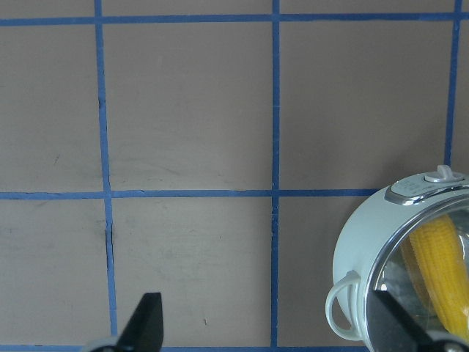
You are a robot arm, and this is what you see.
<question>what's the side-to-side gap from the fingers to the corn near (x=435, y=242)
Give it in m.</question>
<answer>Just about 0.218 metres right.</answer>
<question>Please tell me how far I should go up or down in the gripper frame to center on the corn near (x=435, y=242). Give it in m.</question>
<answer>It's 0.042 metres down.</answer>
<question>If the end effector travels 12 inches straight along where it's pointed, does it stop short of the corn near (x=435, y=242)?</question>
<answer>no</answer>
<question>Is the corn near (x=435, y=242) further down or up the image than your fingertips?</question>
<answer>In the image, the corn near (x=435, y=242) appears further up.</answer>
